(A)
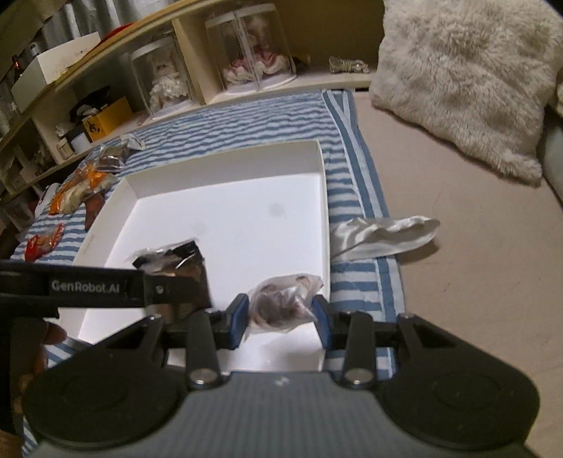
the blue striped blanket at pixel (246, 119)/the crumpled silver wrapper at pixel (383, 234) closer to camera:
the crumpled silver wrapper
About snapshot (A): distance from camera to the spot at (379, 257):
25.5 centimeters
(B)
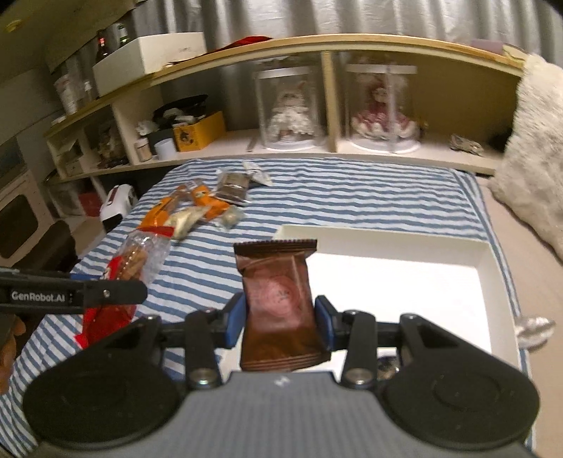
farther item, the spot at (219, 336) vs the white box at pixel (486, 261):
the white box at pixel (486, 261)
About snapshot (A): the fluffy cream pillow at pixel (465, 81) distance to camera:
26.8 centimeters
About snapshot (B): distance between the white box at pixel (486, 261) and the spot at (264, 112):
60.3 centimeters
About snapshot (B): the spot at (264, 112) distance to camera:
64.4 centimeters
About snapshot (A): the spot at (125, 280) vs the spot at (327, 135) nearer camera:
the spot at (125, 280)
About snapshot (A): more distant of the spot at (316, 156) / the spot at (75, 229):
the spot at (75, 229)
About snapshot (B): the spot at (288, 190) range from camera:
53.3 centimeters
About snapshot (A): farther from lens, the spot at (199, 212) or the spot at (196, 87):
the spot at (196, 87)
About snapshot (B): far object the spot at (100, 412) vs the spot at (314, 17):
the spot at (314, 17)
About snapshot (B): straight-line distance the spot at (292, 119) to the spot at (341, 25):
40.7 centimeters
